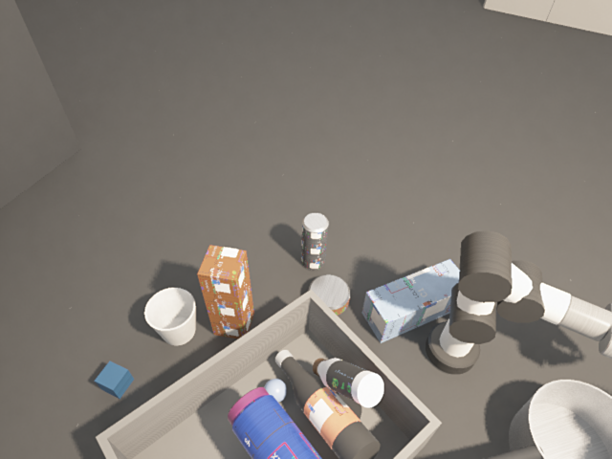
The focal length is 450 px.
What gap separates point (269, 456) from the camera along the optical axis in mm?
618

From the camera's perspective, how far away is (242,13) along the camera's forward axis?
5.976 ft

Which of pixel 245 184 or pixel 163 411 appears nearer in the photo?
pixel 163 411

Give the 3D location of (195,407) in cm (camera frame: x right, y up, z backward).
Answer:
(-18.9, -30.5, -77.1)

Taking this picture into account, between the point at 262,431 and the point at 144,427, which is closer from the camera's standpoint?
the point at 262,431

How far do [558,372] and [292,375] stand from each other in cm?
50.4

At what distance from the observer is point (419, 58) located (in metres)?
1.611

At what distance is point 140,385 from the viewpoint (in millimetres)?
813

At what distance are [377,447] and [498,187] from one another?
774mm

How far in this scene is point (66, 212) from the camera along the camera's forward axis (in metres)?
1.087

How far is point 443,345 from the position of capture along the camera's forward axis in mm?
830

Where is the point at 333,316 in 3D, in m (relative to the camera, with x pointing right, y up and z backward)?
(0.047, -0.151, -0.777)

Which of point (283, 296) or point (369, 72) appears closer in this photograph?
point (283, 296)

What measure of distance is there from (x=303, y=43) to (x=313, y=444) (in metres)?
1.391

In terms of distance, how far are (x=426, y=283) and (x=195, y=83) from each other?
1.025 metres

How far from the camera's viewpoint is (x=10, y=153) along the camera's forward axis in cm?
105.8

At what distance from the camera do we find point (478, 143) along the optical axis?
1.295m
